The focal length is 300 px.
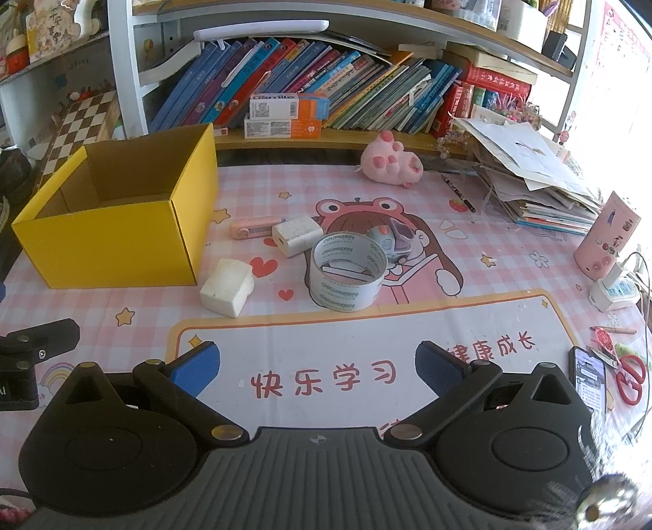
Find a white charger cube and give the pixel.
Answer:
(297, 234)

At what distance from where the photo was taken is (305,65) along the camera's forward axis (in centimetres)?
48.3

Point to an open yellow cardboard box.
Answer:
(122,241)

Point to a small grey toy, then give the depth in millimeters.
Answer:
(388, 241), 356 millimeters

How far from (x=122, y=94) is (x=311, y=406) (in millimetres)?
558

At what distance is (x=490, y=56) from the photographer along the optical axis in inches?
17.91

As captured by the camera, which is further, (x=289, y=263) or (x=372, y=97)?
(x=372, y=97)

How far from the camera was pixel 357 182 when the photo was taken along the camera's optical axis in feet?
1.679

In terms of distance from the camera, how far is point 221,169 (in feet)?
1.704

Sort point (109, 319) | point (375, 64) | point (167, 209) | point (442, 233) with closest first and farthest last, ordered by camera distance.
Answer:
point (167, 209)
point (109, 319)
point (442, 233)
point (375, 64)

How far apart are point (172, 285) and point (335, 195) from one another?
285mm

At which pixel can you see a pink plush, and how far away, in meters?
(392, 161), 0.470 meters

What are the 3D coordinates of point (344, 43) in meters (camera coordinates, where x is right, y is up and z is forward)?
(0.054, 0.428, 0.454)

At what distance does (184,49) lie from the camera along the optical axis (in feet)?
1.279

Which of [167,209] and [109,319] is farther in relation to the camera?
[109,319]

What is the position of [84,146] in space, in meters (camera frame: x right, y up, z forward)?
(-0.381, 0.205, 0.364)

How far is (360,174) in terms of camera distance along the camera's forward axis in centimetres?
53.2

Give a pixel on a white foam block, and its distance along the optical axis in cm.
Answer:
[227, 287], 29.6 cm

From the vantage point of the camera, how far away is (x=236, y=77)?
0.481m

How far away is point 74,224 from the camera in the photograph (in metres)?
0.243

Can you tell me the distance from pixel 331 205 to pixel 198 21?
0.585 meters

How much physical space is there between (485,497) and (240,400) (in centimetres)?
24.8

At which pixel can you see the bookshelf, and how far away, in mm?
(326, 82), 509 mm
